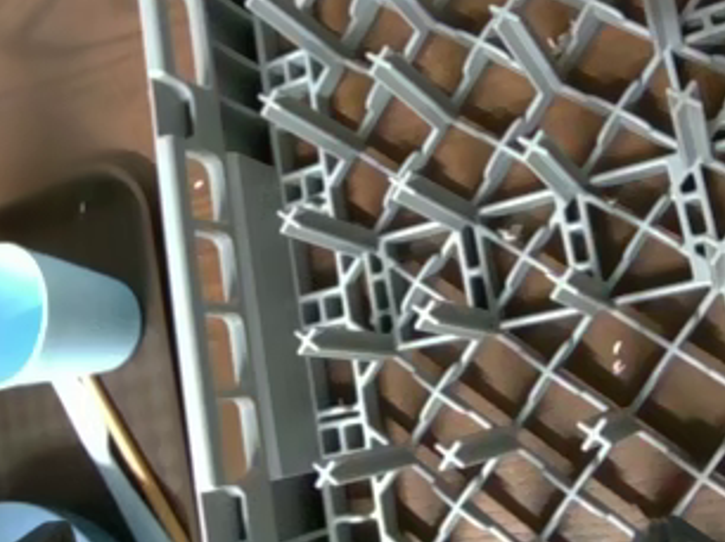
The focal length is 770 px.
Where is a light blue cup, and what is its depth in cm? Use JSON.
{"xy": [50, 315], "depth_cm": 39.2}
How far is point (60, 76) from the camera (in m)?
0.525
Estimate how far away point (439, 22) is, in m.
0.387
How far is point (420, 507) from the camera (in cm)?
38.1
